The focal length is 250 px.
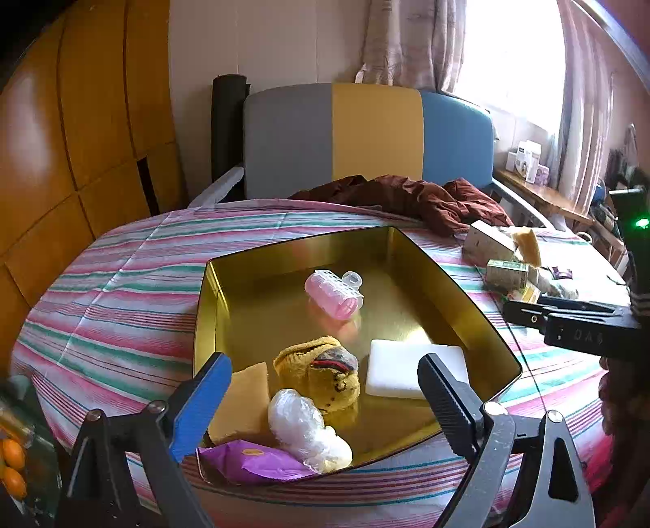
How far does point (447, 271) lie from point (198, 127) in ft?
4.589

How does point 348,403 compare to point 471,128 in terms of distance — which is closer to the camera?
point 348,403

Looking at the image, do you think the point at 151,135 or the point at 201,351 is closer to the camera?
the point at 201,351

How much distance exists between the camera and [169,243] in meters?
0.456

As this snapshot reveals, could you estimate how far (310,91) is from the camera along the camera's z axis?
0.798 metres

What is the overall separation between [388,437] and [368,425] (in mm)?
22

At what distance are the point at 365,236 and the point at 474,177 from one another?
911mm

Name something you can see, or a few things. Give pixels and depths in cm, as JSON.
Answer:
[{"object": "tan sponge", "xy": [244, 400], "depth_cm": 17.6}, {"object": "gold tin", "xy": [433, 294], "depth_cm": 29.8}, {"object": "yellow knit toy", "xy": [321, 378], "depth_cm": 17.4}, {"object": "plastic bag", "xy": [307, 431], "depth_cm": 14.8}, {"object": "white sponge", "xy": [410, 368], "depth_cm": 20.8}, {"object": "purple packet", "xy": [252, 463], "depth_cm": 11.4}]

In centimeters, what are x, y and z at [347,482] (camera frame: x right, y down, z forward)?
(1.9, 15.9, 15.3)

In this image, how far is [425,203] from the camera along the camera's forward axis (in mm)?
444

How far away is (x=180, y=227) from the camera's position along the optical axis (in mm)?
506

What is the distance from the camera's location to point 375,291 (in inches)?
12.91

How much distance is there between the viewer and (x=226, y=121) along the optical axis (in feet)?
2.921

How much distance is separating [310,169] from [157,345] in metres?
0.886

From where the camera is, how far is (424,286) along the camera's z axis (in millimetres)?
313

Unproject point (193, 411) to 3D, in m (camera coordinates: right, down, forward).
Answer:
(-0.046, 0.045, 0.072)

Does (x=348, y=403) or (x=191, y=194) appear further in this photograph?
(x=191, y=194)

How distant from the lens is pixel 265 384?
19.0cm
